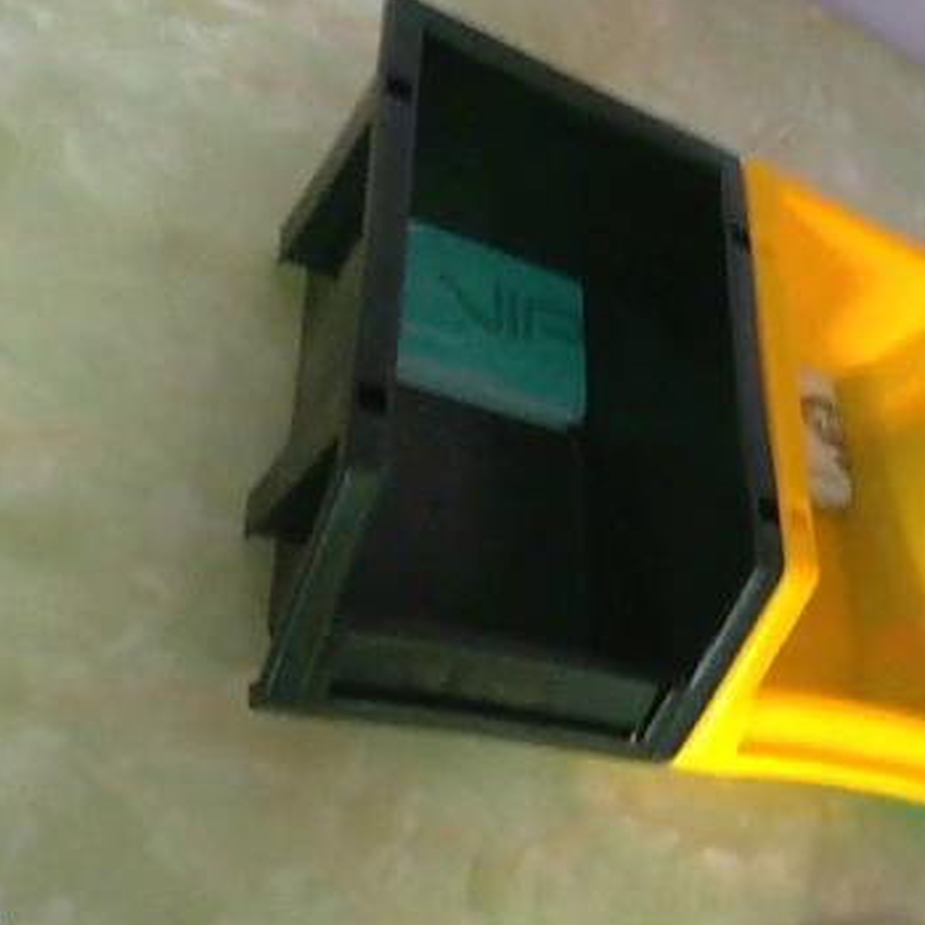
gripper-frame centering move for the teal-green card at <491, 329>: left 3 millimetres and down 36 millimetres
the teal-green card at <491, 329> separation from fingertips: 259 millimetres
